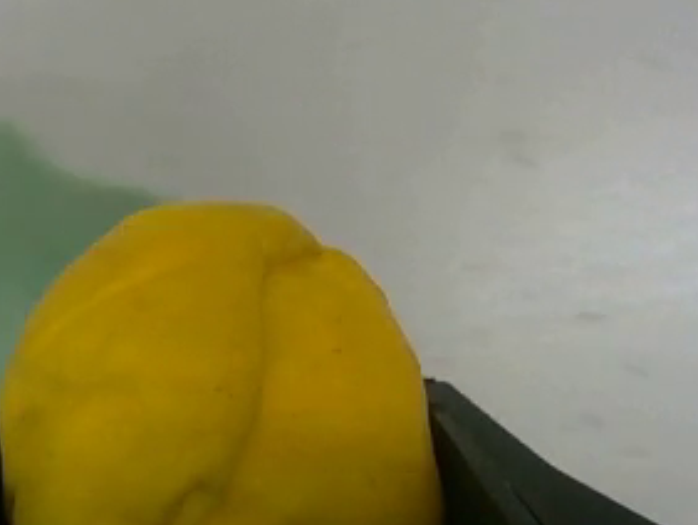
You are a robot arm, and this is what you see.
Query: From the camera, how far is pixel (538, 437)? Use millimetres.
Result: 287 millimetres.
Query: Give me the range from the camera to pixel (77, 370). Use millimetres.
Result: 111 millimetres.
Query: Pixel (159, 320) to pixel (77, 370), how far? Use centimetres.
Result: 1.1 centimetres.
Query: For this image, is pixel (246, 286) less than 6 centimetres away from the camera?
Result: No.
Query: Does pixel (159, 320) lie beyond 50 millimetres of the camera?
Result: Yes.
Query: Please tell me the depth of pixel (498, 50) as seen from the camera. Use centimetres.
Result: 30.6 centimetres.
